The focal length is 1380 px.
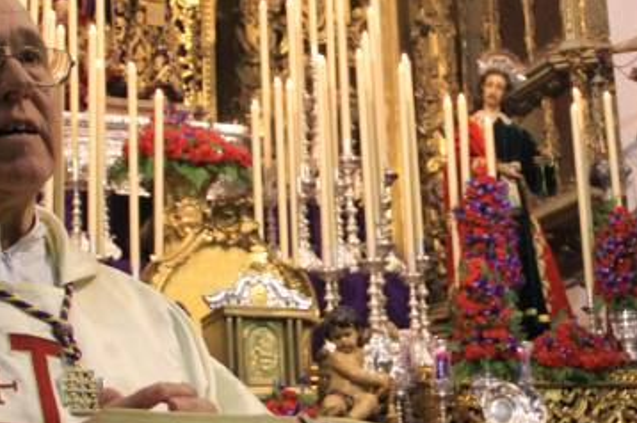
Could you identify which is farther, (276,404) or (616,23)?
(616,23)

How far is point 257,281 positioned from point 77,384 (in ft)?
13.0

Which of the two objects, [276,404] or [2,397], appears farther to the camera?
[276,404]

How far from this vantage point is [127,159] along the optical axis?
279 inches

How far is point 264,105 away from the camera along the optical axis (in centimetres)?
731

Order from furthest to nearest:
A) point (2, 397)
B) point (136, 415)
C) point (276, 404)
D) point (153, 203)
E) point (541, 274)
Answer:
point (541, 274), point (153, 203), point (276, 404), point (2, 397), point (136, 415)

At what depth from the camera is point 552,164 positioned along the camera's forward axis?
357 inches

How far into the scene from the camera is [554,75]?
908cm

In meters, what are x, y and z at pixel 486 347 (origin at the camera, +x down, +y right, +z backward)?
(0.56, 0.69, -5.78)

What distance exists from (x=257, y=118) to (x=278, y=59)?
2.54 m

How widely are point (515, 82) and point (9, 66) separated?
6922 millimetres

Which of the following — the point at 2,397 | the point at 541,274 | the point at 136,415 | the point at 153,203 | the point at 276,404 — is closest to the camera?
the point at 136,415

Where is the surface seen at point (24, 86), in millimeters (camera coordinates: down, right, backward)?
(-200, -468, -2170)

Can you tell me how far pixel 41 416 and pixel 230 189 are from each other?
517 centimetres

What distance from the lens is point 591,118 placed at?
8.76 meters

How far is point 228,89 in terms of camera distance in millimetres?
9943

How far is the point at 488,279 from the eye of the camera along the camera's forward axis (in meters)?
5.87

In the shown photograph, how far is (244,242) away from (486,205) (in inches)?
43.5

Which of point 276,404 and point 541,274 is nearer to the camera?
point 276,404

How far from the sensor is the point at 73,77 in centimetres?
718

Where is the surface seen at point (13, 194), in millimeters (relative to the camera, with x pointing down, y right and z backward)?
(-28, -499, -2232)

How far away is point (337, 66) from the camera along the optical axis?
305 inches

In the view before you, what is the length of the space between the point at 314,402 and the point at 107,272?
10.3ft
